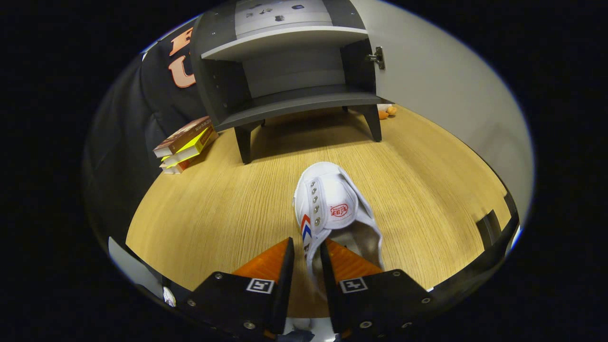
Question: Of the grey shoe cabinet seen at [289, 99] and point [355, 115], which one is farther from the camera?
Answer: Point [355, 115].

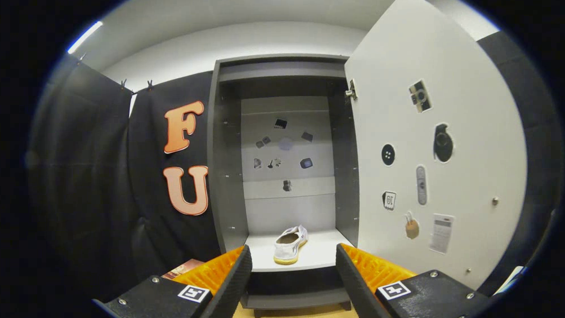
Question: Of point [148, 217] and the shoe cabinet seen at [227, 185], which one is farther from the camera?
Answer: Point [148, 217].

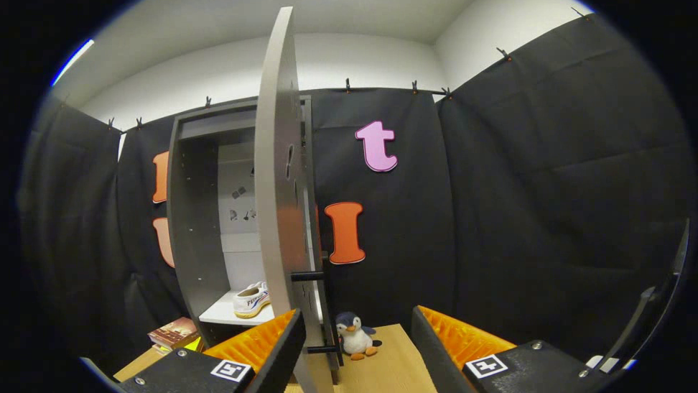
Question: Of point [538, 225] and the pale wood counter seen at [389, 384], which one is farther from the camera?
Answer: Point [538, 225].

